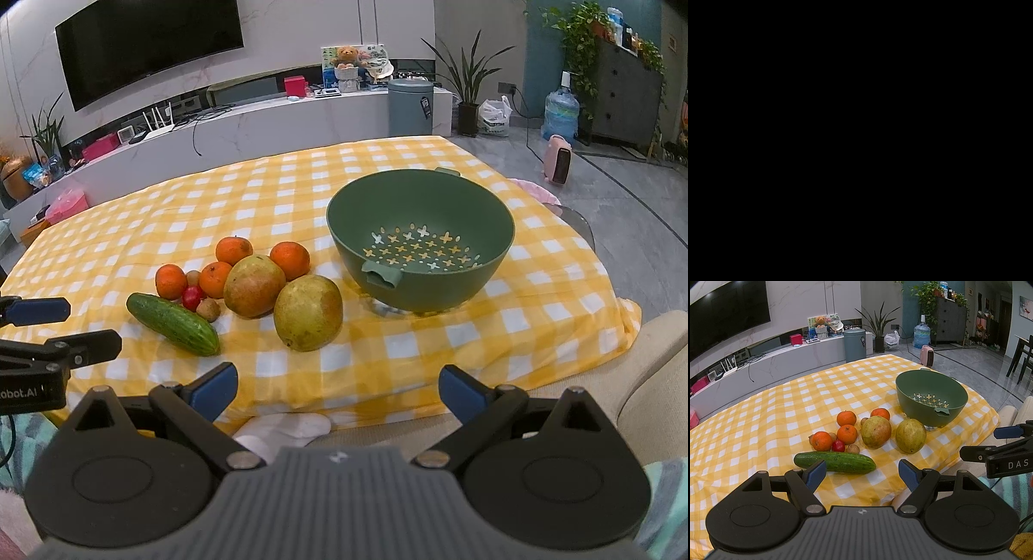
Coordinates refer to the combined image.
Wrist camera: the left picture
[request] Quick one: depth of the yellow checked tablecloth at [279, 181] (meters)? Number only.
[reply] 0.577
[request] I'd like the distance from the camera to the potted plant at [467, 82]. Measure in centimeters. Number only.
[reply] 163.5
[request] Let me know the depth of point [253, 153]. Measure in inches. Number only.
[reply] 68.7
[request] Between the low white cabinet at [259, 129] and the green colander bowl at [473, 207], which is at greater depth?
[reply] low white cabinet
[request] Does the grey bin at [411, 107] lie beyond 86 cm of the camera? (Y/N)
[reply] Y
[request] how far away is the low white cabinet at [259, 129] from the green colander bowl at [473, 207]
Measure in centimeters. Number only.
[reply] 164.6
